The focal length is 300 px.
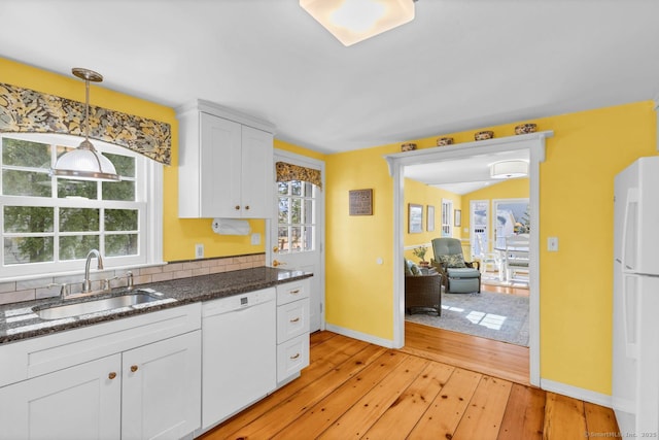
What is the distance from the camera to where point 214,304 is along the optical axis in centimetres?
206

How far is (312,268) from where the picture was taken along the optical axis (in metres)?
3.81

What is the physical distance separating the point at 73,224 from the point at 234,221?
44.3 inches

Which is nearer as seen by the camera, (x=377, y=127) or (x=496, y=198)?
(x=377, y=127)

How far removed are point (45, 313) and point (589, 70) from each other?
11.4ft

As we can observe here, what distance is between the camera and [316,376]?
279cm

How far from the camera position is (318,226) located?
3.91m

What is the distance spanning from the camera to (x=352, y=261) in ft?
12.4

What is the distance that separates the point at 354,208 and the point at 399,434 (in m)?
2.31

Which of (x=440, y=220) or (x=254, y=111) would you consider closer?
(x=254, y=111)

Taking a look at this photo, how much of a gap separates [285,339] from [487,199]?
827 centimetres

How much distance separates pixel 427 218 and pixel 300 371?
17.4 ft

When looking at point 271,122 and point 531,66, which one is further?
point 271,122

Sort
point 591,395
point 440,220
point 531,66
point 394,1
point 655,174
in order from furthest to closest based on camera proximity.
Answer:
point 440,220
point 591,395
point 531,66
point 655,174
point 394,1

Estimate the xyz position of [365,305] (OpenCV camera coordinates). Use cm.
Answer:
(43, 103, 365)

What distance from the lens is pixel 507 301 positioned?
533cm

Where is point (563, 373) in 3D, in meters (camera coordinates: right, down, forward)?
(1.92, 1.26, 2.50)

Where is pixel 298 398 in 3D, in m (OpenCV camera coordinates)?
(-0.25, 1.44, 2.46)

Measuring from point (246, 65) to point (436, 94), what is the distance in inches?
51.0

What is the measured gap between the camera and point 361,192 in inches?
144

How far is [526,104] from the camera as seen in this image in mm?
2314

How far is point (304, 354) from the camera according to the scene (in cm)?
277

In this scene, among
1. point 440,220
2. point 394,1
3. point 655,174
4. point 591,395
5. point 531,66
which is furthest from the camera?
point 440,220
